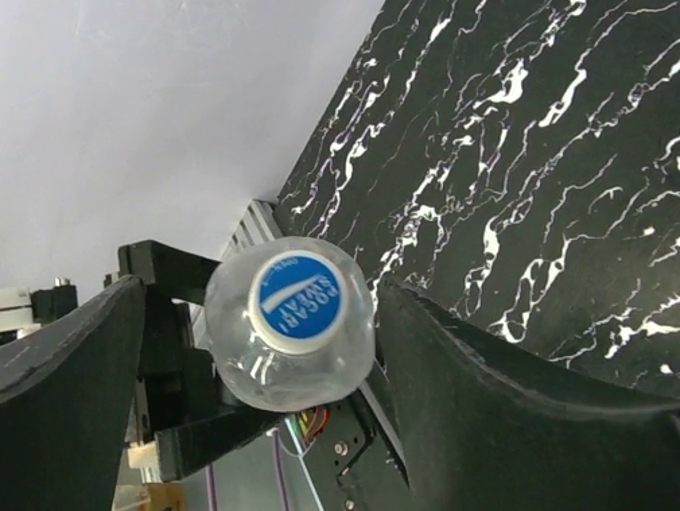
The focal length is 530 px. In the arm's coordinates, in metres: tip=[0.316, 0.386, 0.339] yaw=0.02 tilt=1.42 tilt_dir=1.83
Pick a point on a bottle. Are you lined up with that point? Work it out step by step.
Bottle: at (287, 302)
Going straight down, the gripper lands at: (304, 297)
Error right in the picture ≈ -0.005 m
Error up in the picture ≈ -0.001 m
Picture right, in the arm's axes = (cos(yaw), sin(yaw)) = (cos(0.02), sin(0.02)) = (1.000, 0.020)
Picture up, in the arm's axes = (-sin(yaw), cos(yaw)) = (-0.020, 1.000)
Move = error right × picture right + error up × picture up = -0.005 × (1.000, 0.020) + (-0.001) × (-0.020, 1.000) = (-0.005, -0.001) m
Target = tip + move = (0.316, 0.386) + (-0.005, -0.001) = (0.311, 0.385) m
Distance to move = √((-0.005)² + (-0.001)²) = 0.005 m
Lined up (within 0.02 m)? 0.005 < 0.02, so yes
